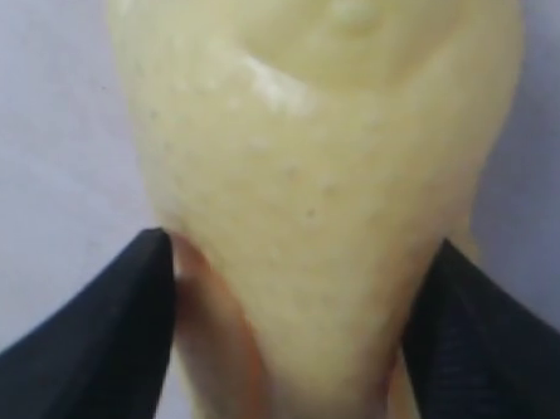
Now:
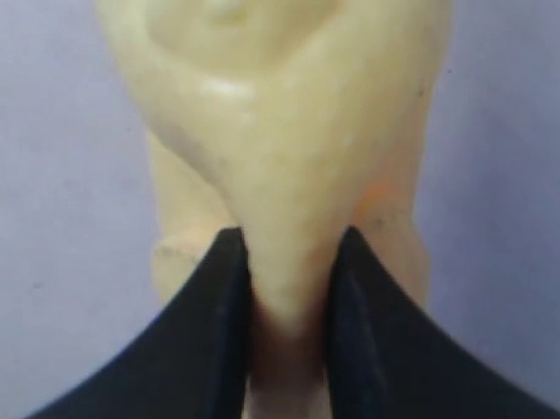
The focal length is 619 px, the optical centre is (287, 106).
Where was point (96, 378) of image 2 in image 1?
on the gripper
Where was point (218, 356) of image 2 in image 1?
on the gripper
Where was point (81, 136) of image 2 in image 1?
out of view
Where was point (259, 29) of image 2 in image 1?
moved
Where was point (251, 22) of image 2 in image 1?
moved
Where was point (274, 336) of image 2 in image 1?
moved
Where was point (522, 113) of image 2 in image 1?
out of view
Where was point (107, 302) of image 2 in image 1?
out of view
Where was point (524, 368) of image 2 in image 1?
out of view
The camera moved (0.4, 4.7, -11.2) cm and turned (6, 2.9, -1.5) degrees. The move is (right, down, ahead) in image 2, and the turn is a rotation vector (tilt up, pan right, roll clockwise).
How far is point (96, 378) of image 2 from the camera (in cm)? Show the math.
In image 1: it moves with the camera, so can't triangulate
Depth ≈ 7.1 cm
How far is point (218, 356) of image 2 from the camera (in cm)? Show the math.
In image 1: it moves with the camera, so can't triangulate
Depth ≈ 7.5 cm
